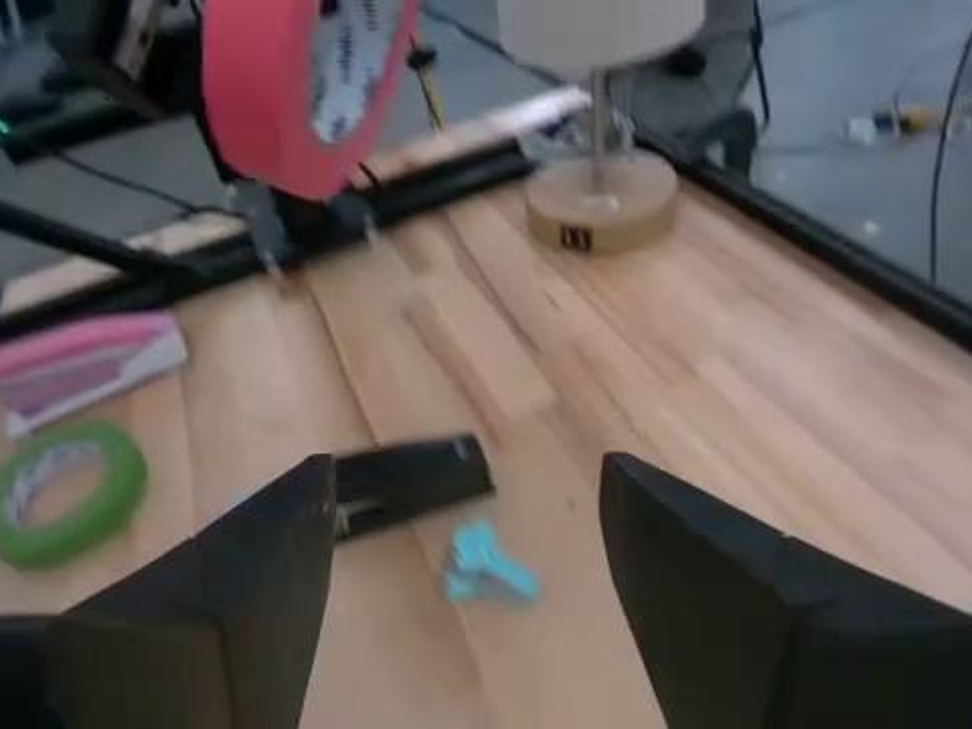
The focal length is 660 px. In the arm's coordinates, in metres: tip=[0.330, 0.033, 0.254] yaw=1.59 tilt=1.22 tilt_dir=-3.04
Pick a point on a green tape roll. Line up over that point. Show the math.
Green tape roll: at (37, 547)
Where the gripper would land: below the image
Error right in the image ≈ -0.323 m
Error up in the image ≈ 0.186 m
Image right, in the arm's axes = (cos(yaw), sin(yaw)) = (cos(1.59), sin(1.59)) = (-0.019, 1.000)
Image up, in the arm's axes = (-sin(yaw), cos(yaw)) = (-1.000, -0.019)
Move = error right * image right + error up * image up = -0.323 * (-0.019, 1.000) + 0.186 * (-1.000, -0.019) = (-0.180, -0.327) m
Target = tip + move = (0.330, 0.033) + (-0.180, -0.327) = (0.150, -0.294) m
Length of the move = sqrt((-0.180)^2 + (-0.327)^2) = 0.373 m
Lined up before moving (within 0.02 m)? 0.373 >= 0.02, so no
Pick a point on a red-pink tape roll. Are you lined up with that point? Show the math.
Red-pink tape roll: at (302, 69)
Where the gripper would land: below the image
Error right in the image ≈ -0.036 m
Error up in the image ≈ 0.127 m
Image right, in the arm's axes = (cos(yaw), sin(yaw)) = (cos(1.59), sin(1.59)) = (-0.019, 1.000)
Image up, in the arm's axes = (-sin(yaw), cos(yaw)) = (-1.000, -0.019)
Move = error right * image right + error up * image up = -0.036 * (-0.019, 1.000) + 0.127 * (-1.000, -0.019) = (-0.126, -0.038) m
Target = tip + move = (0.330, 0.033) + (-0.126, -0.038) = (0.204, -0.005) m
Length of the move = sqrt((-0.126)^2 + (-0.038)^2) = 0.132 m
Lined up (within 0.02 m)? 0.132 >= 0.02, so no
